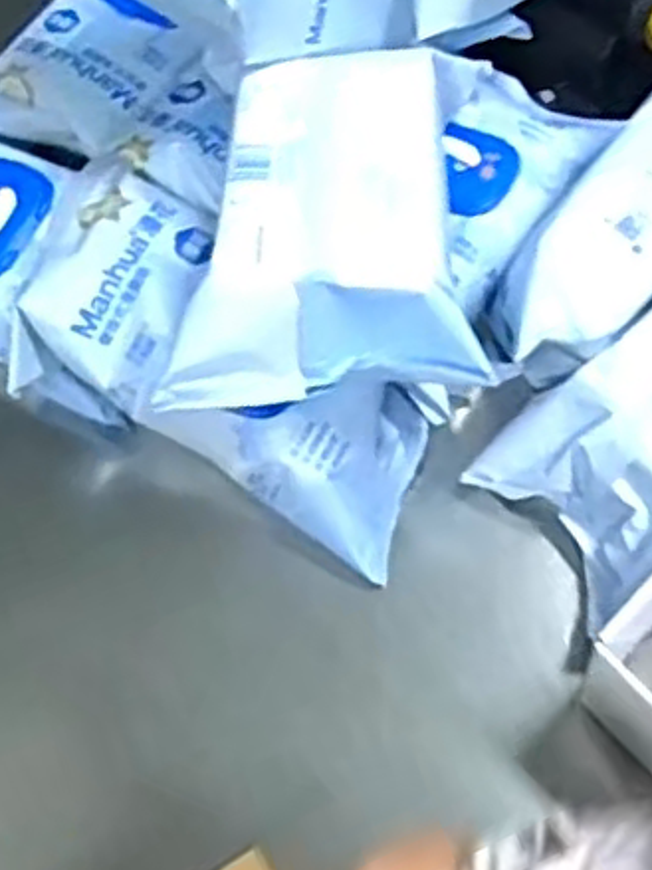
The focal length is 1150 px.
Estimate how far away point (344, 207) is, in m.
0.554
